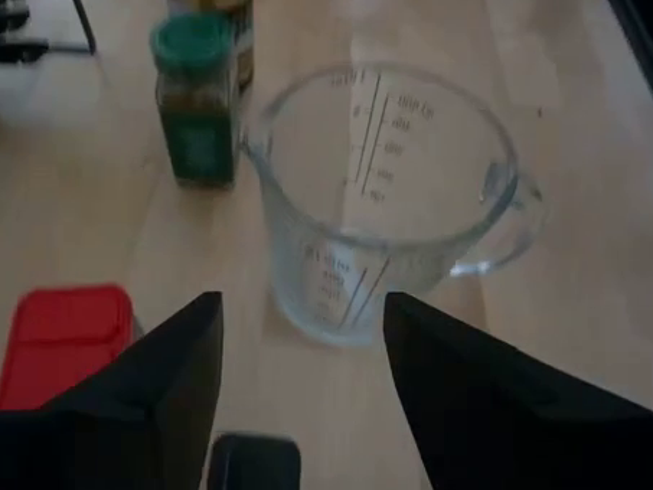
Projected onto the approach axis, the distance from the fingertips to the red tin seen at (65, 342) comes to 58 millimeters.
Relative to the end effector, the red tin seen at (65, 342) falls on the left.
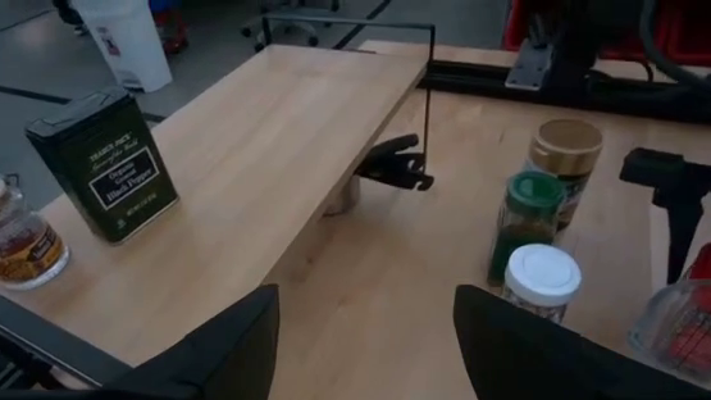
Projected onto the approach axis, the distance from the fingertips to the tiny jar comes to 121 millimeters.
Relative to the end effector, the tiny jar falls on the left.
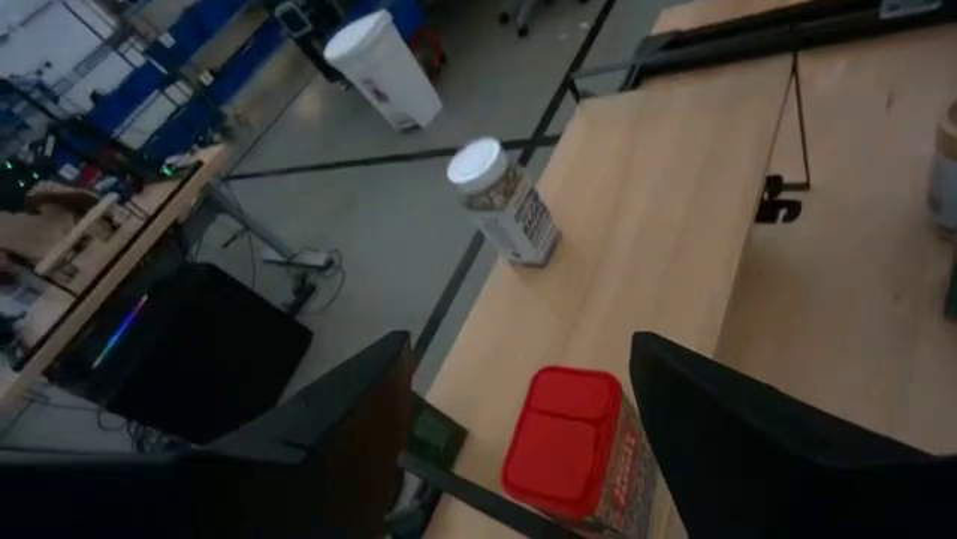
Projected onto the approach axis, the distance from the fingertips to the red tin seen at (565, 440) comes to 81 millimeters.
Relative to the end effector, the red tin seen at (565, 440) falls on the right.
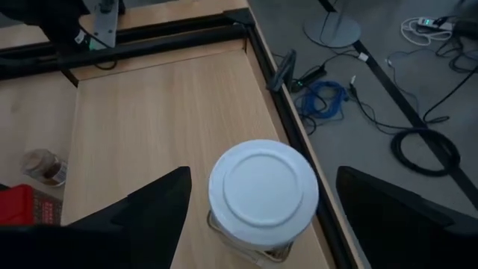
Projected onto the approach axis, the distance from the fingertips to the brownish jar seen at (45, 166) comes to 200 millimeters.
Relative to the end effector, the brownish jar seen at (45, 166) falls on the left.
